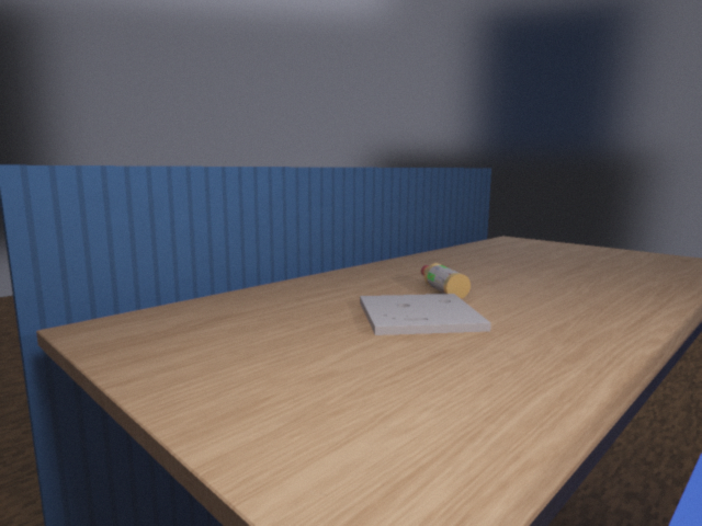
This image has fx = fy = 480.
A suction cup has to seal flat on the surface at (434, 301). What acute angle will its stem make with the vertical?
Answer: Around 1 deg.
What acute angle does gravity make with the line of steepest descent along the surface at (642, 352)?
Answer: Around 90 deg.
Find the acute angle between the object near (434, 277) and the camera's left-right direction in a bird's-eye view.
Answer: Around 75 deg.
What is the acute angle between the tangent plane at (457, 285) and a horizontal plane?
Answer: Around 90 deg.
